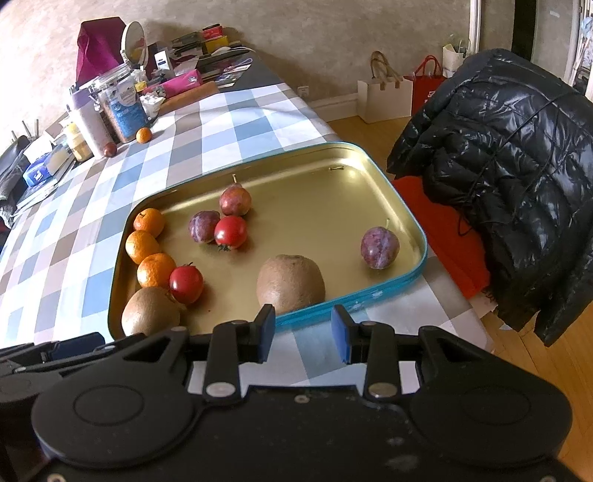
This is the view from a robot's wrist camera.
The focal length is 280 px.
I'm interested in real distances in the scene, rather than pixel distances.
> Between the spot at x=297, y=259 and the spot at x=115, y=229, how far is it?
About 12.3 inches apart.
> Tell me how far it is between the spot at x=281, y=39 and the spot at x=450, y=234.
60.7 inches or so.
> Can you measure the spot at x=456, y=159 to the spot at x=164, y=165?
Looks like 25.2 inches.
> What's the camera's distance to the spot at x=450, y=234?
23.4 inches.
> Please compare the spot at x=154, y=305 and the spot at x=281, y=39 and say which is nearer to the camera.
Closer: the spot at x=154, y=305
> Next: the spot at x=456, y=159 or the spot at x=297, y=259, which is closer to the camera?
The spot at x=297, y=259 is closer.
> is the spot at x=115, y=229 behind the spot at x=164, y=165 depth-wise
No.
